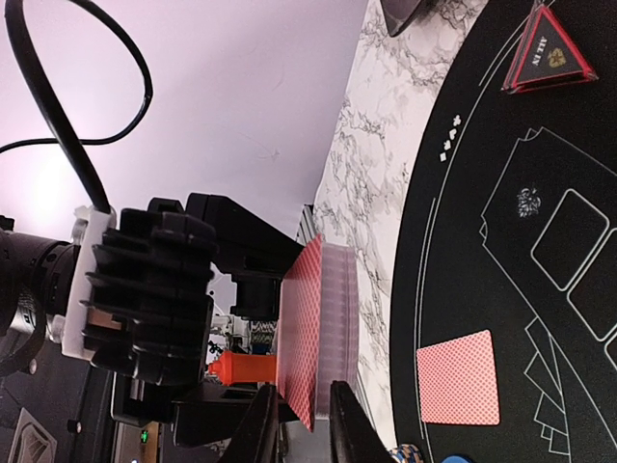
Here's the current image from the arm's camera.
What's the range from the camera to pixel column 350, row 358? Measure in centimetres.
11 centimetres
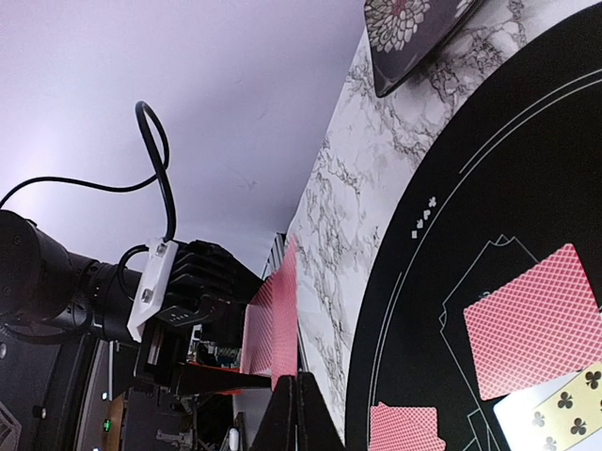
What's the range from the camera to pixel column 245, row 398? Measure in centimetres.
72 centimetres
